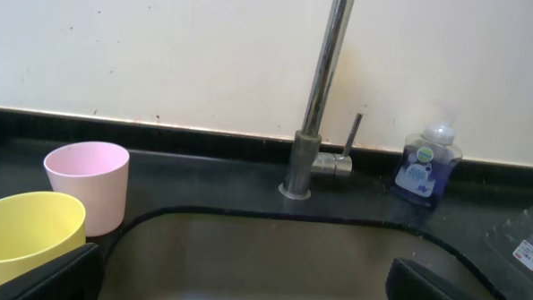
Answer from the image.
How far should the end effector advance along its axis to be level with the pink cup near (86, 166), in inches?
About 8.1 in.
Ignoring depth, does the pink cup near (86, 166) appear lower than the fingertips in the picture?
No.
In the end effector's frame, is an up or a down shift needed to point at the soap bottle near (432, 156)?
Move the gripper down.
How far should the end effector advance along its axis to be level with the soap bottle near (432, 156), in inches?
About 12.3 in.
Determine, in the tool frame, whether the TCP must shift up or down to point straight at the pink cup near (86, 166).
It's down in the gripper's frame.
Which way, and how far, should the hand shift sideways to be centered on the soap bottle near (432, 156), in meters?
For the soap bottle near (432, 156): 0.265 m right.
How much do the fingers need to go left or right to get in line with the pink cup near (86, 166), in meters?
I'd say 0.176 m left.
